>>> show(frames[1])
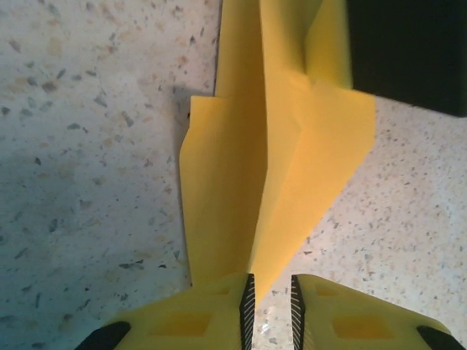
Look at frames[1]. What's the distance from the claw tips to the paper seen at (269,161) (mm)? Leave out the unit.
51

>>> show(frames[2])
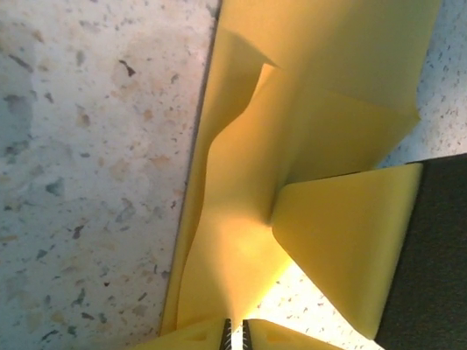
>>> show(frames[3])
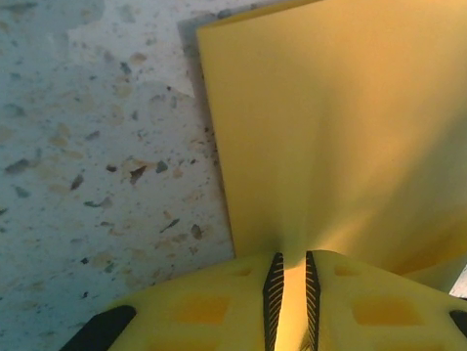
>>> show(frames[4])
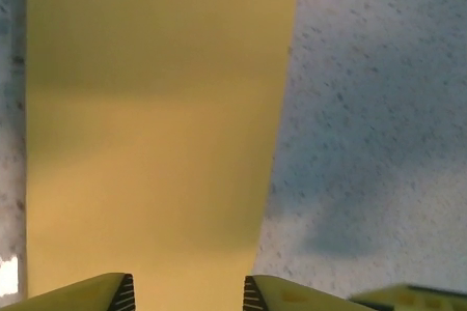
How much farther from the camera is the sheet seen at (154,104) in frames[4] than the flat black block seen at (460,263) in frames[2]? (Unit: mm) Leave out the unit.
86

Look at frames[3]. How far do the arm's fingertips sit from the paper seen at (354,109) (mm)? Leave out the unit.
42

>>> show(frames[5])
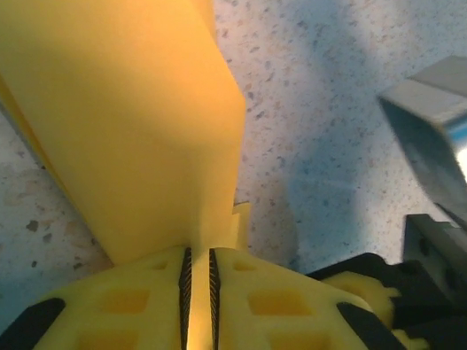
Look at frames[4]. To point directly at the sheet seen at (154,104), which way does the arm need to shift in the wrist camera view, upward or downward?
up

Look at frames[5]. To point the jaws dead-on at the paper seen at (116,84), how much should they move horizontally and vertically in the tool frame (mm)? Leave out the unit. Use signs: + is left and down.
(17, -51)

